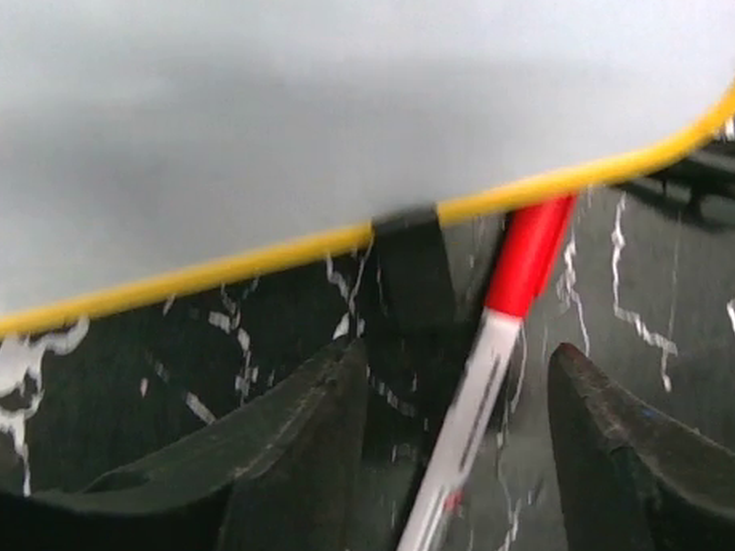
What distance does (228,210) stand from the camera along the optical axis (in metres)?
0.124

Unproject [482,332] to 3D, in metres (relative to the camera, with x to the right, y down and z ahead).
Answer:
(0.029, 0.014, 0.168)

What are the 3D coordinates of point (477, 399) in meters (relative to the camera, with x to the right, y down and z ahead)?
(0.028, 0.031, 0.171)

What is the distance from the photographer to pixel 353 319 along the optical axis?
0.577 ft

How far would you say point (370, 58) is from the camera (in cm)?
10.1

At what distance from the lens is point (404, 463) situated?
0.181 meters

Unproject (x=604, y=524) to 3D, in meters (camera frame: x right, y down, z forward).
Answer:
(0.032, 0.033, 0.089)

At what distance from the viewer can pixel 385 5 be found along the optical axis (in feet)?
0.307

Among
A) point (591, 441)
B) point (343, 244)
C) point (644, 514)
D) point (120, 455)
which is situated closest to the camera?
point (644, 514)

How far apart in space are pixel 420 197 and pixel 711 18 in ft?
0.188

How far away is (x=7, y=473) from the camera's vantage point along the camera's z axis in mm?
182

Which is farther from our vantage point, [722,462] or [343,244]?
[343,244]

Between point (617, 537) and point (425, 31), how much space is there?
0.072 meters

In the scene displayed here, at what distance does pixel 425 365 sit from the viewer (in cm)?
17.7

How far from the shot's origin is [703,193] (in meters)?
0.158

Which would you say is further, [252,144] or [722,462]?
[252,144]

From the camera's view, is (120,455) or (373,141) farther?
(120,455)

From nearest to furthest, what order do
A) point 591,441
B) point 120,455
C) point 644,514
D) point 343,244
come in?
point 644,514 → point 591,441 → point 343,244 → point 120,455

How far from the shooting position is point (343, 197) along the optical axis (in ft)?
0.407

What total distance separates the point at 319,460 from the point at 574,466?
4.3 centimetres

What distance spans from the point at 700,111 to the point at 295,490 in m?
0.096

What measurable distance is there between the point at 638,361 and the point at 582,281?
27mm
